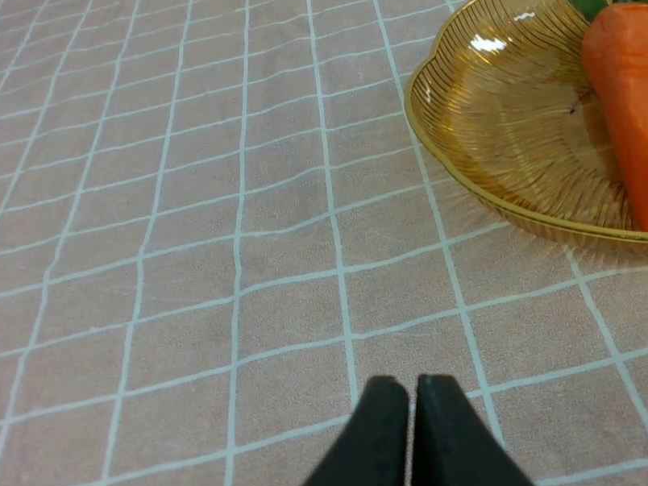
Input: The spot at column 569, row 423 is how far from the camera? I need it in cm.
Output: 22.8
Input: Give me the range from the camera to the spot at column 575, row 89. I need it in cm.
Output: 34.8
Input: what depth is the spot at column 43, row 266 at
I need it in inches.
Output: 14.4
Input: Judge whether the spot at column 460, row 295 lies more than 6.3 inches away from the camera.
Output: Yes
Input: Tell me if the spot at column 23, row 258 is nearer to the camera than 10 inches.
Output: No
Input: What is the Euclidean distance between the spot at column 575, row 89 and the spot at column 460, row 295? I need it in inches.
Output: 5.4
